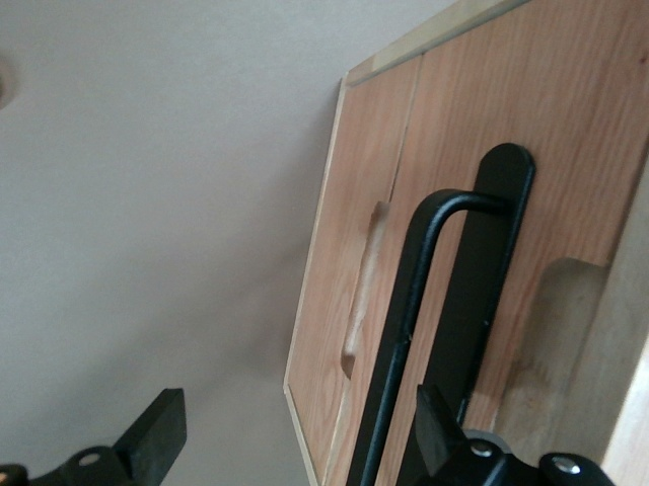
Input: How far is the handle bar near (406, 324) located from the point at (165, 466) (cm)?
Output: 9.3 centimetres
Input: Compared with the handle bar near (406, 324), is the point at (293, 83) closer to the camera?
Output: no
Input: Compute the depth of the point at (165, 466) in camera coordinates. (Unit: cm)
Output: 12.9 centimetres
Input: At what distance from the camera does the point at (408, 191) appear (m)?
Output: 0.215 metres
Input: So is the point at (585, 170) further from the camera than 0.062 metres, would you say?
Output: yes
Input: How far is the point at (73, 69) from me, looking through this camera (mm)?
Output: 323 millimetres
